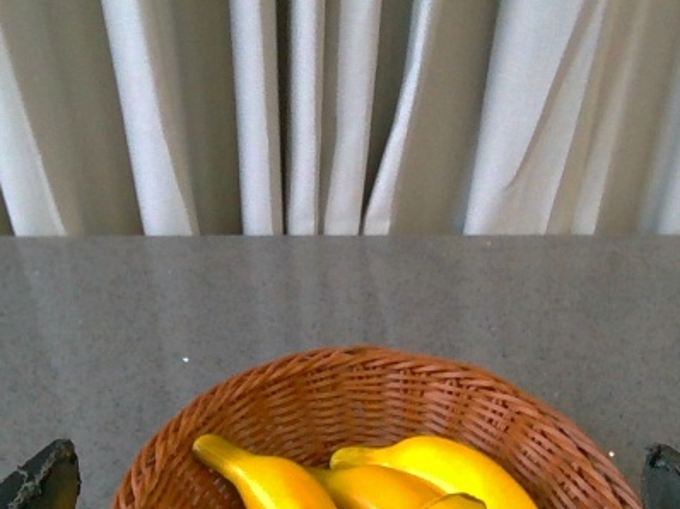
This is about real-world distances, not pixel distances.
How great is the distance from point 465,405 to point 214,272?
299mm

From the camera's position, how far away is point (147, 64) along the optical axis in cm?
56.4

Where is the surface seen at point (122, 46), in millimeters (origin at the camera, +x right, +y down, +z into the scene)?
(-179, -170, 563)

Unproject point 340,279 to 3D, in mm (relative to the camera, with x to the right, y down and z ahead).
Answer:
(0, 22, 596)

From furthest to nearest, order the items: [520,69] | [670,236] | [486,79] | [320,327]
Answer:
[670,236] > [486,79] > [520,69] > [320,327]

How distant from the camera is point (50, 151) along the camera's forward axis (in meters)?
0.618

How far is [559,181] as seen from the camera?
0.628 m

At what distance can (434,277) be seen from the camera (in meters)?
0.600

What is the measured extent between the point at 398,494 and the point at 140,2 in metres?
0.424

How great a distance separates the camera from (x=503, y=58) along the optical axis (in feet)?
1.890

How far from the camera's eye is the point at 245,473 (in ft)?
1.051

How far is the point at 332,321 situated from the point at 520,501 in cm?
24.9

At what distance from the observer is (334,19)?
551 millimetres

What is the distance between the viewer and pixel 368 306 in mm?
558

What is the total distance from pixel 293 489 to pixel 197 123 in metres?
0.406

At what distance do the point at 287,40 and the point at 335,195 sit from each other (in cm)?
14.4

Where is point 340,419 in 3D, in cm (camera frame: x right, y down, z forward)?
(0.0, 9.6, 39.2)

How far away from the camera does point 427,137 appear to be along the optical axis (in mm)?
625

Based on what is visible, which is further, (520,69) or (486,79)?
(486,79)

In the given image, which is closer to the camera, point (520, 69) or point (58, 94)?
point (520, 69)

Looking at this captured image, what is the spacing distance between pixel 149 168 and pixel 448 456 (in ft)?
1.318

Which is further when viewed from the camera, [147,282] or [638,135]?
[638,135]

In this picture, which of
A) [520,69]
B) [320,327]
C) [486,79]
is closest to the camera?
[320,327]
